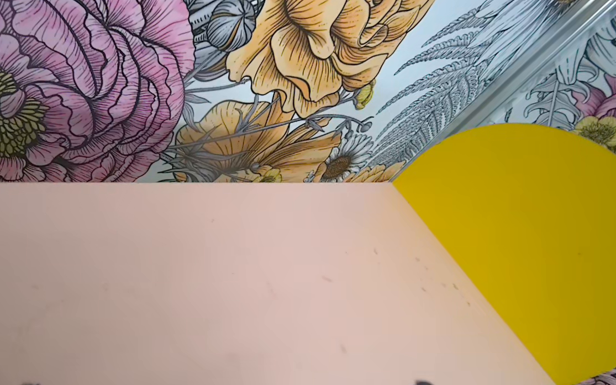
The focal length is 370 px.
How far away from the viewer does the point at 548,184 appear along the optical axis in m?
0.34

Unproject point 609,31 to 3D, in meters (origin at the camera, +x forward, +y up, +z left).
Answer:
(0.657, 0.220, -0.426)

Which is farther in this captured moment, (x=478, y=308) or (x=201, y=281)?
(x=478, y=308)

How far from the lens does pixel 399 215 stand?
36.1 centimetres

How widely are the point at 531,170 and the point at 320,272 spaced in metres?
0.21

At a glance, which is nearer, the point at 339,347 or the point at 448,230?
the point at 339,347

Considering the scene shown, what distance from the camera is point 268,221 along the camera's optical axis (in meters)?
0.23

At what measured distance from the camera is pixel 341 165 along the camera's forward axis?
2.164 feet

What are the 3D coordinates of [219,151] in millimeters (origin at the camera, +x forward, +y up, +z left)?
(462, 49, 115)

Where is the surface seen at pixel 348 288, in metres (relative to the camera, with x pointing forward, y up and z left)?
(0.239, -0.055, -0.022)

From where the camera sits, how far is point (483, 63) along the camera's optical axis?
655 millimetres

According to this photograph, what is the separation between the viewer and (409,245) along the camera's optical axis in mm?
334

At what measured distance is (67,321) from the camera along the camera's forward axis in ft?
0.38

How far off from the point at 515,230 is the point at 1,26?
425 millimetres

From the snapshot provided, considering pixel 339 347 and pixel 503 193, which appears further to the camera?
pixel 503 193

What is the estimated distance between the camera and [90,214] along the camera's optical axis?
14.8 centimetres

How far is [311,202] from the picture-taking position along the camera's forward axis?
0.915 ft

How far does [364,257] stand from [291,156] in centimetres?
30.6

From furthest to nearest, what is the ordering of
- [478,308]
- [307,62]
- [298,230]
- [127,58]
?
[307,62] → [478,308] → [127,58] → [298,230]

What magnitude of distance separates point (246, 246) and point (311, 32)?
28.1 cm

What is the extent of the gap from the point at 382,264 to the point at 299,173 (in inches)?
13.32

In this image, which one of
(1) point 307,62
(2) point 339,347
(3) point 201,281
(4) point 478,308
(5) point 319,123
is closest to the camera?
(3) point 201,281

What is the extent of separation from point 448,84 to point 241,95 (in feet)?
1.22
